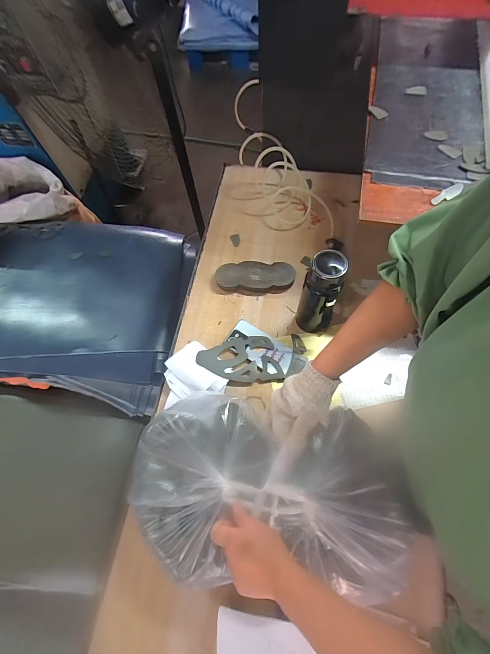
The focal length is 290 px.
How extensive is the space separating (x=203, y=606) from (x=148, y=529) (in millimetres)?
228

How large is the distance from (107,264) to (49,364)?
1.335ft

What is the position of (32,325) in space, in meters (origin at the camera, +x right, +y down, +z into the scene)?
(-0.725, 0.001, 1.005)

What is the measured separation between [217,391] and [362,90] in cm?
82.2

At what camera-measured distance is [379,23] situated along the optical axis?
770 millimetres

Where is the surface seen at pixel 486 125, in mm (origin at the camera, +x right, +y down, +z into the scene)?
(479, -394, 596)

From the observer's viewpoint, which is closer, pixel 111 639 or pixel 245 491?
pixel 245 491

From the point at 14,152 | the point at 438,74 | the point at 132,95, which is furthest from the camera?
the point at 14,152

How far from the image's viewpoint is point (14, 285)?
108.1 centimetres

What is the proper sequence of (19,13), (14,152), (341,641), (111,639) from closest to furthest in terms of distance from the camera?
(341,641), (111,639), (19,13), (14,152)

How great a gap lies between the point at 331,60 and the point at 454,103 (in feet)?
1.227

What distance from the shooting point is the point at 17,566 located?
2.821 feet

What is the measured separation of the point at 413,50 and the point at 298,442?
95.9cm

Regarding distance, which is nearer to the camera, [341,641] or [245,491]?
[341,641]

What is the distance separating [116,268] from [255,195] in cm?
56.8

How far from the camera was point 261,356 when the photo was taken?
0.677 metres

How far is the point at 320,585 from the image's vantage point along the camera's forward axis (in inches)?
12.70

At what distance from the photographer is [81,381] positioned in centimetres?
100.1

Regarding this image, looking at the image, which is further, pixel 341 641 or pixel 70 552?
pixel 70 552

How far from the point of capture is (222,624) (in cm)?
46.0

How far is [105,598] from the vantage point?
51.2 centimetres

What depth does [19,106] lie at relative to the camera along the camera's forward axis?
115.6 centimetres

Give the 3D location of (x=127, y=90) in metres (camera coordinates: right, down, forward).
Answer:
(-0.381, -0.764, 1.007)
